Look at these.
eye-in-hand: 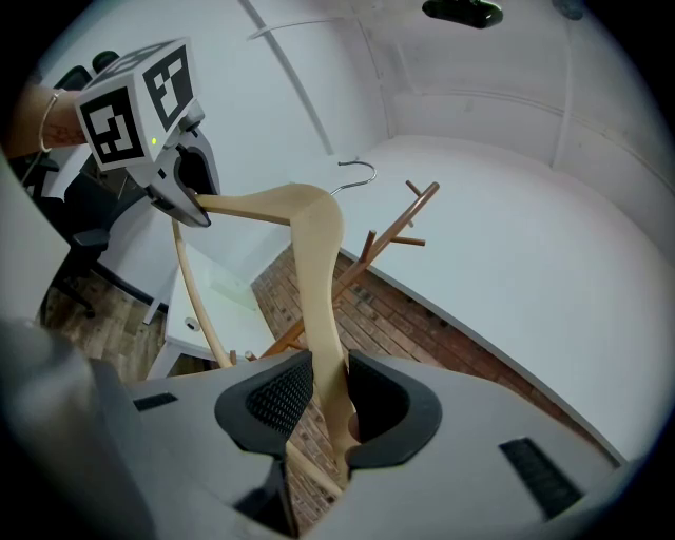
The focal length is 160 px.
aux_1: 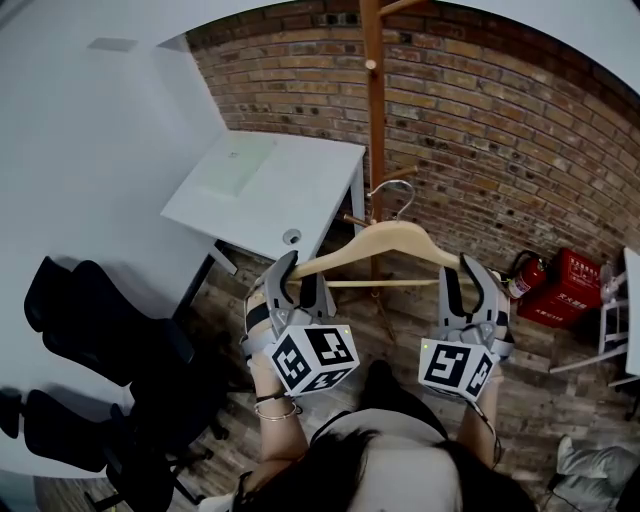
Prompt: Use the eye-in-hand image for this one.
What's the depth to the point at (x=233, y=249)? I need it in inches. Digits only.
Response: 42.1

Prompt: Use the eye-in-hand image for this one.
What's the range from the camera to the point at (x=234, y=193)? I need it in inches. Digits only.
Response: 37.4

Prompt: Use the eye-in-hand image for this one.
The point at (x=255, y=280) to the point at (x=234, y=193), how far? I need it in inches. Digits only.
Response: 27.2

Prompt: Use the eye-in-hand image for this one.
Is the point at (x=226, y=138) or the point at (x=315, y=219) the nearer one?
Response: point at (x=315, y=219)

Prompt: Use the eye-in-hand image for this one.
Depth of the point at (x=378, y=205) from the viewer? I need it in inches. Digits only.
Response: 37.1

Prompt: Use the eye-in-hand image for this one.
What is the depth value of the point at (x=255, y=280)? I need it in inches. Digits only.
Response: 48.8

